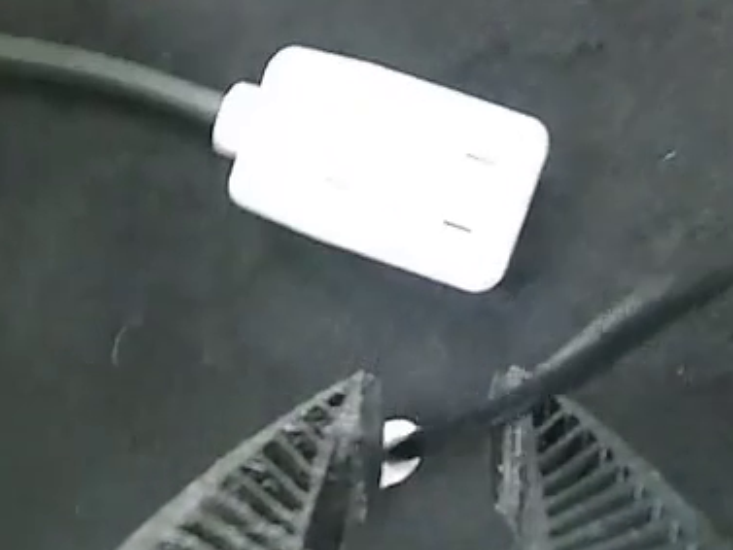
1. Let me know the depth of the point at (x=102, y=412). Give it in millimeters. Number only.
169
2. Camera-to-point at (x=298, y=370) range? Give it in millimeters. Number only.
164
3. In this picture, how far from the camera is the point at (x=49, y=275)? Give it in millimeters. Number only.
170
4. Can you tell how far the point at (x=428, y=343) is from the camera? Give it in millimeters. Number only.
161
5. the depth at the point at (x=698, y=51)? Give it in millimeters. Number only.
155
